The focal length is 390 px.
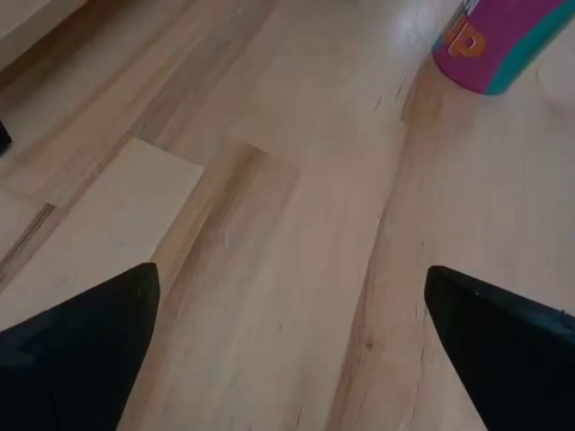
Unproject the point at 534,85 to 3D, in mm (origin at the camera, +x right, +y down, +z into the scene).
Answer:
(183, -96, 297)

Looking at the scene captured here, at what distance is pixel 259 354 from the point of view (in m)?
0.157

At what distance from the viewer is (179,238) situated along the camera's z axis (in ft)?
0.571

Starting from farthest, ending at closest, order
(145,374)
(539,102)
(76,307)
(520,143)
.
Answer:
1. (539,102)
2. (520,143)
3. (145,374)
4. (76,307)

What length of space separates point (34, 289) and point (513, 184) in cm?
25.8

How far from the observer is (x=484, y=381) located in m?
0.088

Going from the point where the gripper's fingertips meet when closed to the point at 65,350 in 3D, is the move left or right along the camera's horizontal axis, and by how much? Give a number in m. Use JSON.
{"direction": "left", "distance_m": 0.039}

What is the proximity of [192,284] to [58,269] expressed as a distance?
55mm

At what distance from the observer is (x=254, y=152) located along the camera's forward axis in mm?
208

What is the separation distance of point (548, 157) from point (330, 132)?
0.147 m

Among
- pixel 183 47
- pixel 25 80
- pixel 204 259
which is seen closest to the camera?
pixel 204 259

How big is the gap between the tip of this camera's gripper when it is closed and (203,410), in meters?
0.071

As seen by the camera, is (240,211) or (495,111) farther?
(495,111)

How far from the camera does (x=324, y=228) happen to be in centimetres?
19.5

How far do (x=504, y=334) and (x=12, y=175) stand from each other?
19.7 cm

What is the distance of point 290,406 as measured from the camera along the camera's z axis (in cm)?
15.0

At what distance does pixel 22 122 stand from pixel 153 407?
15.1cm

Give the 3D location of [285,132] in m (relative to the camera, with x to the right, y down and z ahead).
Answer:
(-0.001, -0.047, 0.221)

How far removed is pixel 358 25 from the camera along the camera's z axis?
28.7 centimetres

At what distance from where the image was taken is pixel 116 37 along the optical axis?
0.228 meters

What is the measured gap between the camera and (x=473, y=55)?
0.259m

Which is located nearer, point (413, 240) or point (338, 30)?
point (413, 240)

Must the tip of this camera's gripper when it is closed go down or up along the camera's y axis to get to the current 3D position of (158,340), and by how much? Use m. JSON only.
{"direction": "down", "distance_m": 0.030}

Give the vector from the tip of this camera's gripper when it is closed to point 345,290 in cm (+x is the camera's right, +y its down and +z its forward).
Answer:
(2.3, 1.4, 7.1)

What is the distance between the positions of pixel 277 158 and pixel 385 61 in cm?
12.2

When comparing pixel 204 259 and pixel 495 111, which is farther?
pixel 495 111

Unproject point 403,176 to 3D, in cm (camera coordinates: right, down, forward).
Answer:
(6.5, -2.2, 22.3)
